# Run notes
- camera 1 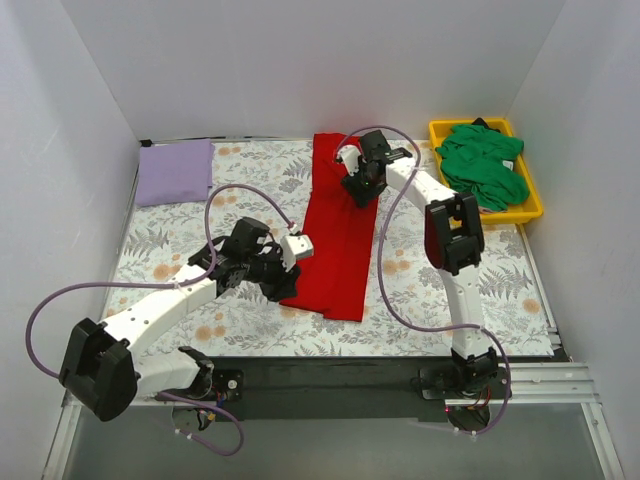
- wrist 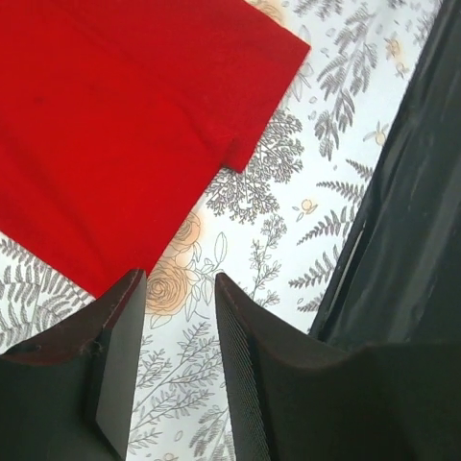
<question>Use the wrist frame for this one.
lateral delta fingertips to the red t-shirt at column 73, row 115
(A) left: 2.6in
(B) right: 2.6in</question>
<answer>A</answer>
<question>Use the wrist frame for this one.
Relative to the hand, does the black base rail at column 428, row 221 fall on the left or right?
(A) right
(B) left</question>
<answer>A</answer>
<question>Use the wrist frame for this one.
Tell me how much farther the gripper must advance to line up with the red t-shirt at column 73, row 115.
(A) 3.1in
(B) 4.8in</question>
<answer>B</answer>
